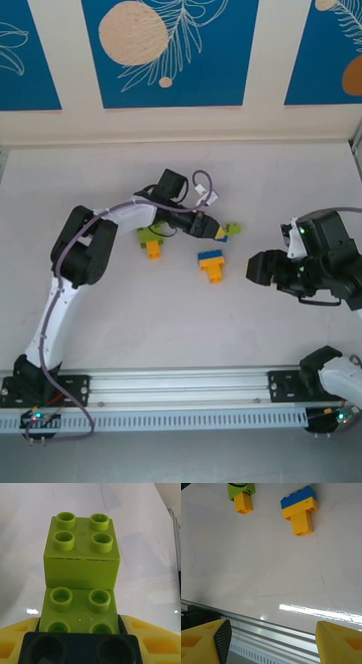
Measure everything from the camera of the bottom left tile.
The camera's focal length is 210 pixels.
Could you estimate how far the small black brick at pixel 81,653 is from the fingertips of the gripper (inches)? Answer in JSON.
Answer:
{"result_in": 1.4}
